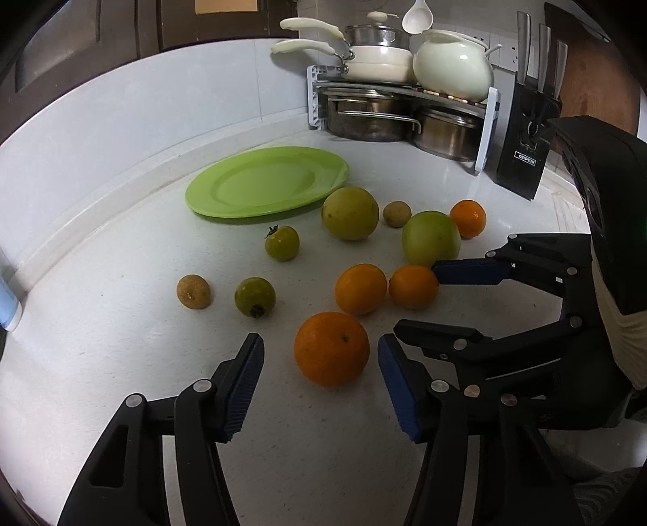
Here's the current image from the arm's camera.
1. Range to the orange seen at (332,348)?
That's 11.9 cm.
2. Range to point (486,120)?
That's 27.5 cm.
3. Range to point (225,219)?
That's 26.6 cm.
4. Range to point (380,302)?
That's 16.5 cm.
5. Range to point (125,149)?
That's 27.7 cm.
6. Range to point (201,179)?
That's 31.7 cm.
